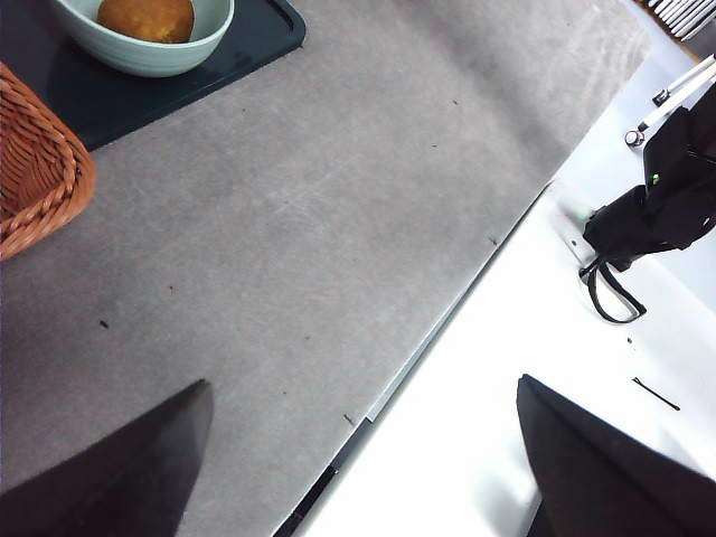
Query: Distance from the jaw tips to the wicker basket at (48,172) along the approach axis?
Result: ~0.161 m
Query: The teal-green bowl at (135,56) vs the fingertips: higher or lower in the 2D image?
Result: Higher
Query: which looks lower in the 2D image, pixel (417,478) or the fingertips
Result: Pixel (417,478)
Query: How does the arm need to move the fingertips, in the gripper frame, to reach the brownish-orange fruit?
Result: Left: 0.139 m / up: 0.107 m / forward: 0.274 m
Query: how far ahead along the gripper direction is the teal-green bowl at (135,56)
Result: ~0.250 m
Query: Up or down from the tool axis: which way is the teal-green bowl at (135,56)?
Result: Up
